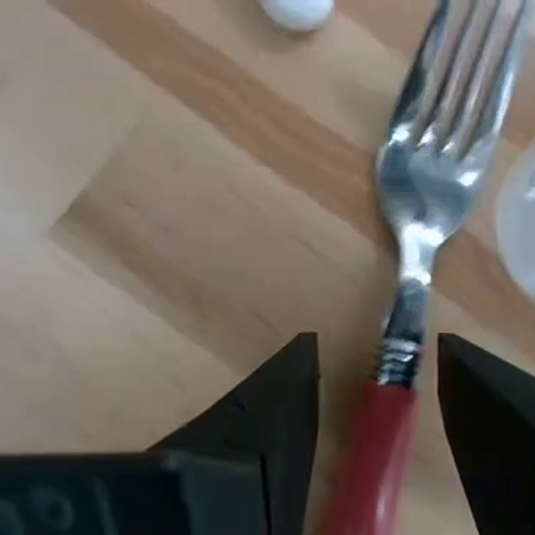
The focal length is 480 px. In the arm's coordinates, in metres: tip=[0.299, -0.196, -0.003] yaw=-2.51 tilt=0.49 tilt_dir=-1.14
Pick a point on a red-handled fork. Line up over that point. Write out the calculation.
Red-handled fork: pixel (407, 283)
Where the gripper would land: (383, 348)
Gap right in the image ≈ 0.006 m
Gap up in the image ≈ 0.015 m
Image right, in the arm's axes = (cos(yaw), sin(yaw)) = (cos(-2.51), sin(-2.51)) = (-0.807, -0.590)
Image up, in the arm's axes = (-sin(yaw), cos(yaw)) = (0.590, -0.807)
Move = gap right · image right + gap up · image up = 0.006 · (-0.807, -0.590) + 0.015 · (0.590, -0.807) = (0.004, -0.016) m
New position = tip + move = (0.299, -0.196) + (0.004, -0.016) = (0.303, -0.212) m
Distance to move = √(0.004² + (-0.016)²) = 0.016 m
Lined up before the move (within 0.02 m)? 0.016 < 0.02, so yes
